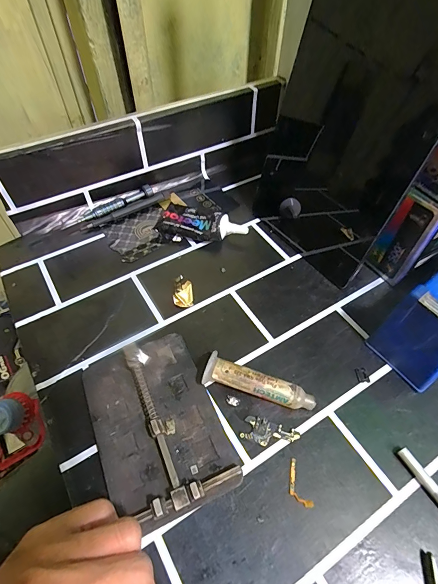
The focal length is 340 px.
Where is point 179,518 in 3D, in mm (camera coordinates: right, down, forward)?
(-26, 152, 227)

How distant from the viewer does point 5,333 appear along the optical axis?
40.07 inches

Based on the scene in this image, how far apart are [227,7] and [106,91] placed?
1.050ft

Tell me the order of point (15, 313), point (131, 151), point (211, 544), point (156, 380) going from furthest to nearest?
point (131, 151)
point (15, 313)
point (156, 380)
point (211, 544)

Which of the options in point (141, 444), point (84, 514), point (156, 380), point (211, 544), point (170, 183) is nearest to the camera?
point (84, 514)

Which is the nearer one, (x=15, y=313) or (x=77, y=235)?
(x=15, y=313)

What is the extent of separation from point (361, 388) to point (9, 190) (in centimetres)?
38.2

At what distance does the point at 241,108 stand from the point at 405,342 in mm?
330

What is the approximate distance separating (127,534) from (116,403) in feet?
0.33

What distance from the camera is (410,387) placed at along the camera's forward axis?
0.924 ft

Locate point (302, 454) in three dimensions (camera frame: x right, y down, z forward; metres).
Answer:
(0.061, 0.120, 0.250)

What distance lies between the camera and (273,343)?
0.30m

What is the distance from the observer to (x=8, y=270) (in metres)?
0.35

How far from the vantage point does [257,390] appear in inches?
10.38

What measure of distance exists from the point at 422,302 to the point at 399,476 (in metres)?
0.12

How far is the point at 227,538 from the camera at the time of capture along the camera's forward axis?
221 millimetres

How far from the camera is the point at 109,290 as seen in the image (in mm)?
341

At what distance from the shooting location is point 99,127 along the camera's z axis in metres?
0.35

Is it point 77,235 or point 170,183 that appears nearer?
point 77,235

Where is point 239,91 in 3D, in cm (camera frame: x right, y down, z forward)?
(2.5, -24.1, 40.6)

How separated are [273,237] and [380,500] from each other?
26.4 centimetres

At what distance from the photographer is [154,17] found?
648 mm

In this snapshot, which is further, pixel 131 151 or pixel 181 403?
pixel 131 151
